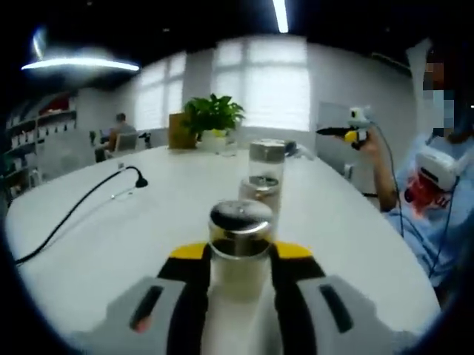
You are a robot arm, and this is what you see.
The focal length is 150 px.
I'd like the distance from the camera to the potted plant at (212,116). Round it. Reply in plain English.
Along the camera's viewing axis, the potted plant at (212,116) is 34 inches out.
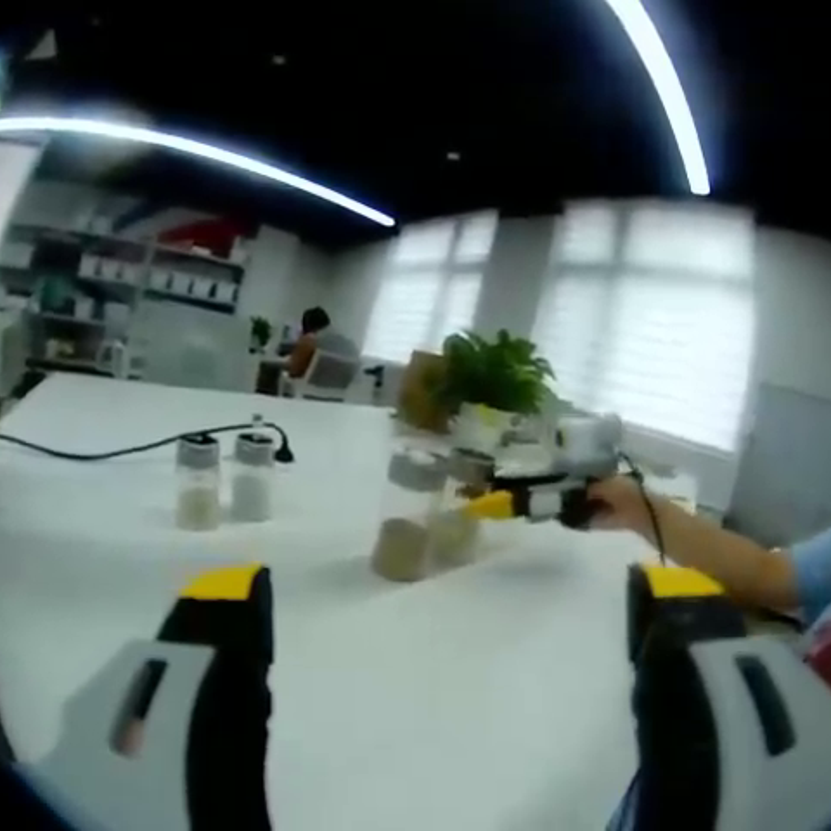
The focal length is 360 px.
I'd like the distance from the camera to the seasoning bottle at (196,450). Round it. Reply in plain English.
Along the camera's viewing axis, the seasoning bottle at (196,450) is 11 inches out.
